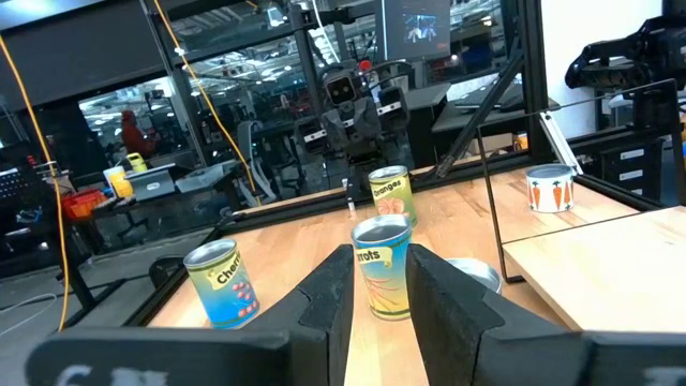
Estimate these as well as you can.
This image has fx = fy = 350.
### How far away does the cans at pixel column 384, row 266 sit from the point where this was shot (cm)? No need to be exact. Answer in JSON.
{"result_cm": 35}

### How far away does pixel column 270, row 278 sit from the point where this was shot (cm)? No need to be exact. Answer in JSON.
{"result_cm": 55}

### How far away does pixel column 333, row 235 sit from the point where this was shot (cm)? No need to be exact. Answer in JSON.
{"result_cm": 65}

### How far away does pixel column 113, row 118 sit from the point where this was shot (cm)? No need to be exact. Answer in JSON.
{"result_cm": 332}

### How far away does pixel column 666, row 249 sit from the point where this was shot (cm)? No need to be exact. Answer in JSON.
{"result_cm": 31}

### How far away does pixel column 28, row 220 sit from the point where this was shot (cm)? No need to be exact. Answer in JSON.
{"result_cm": 192}

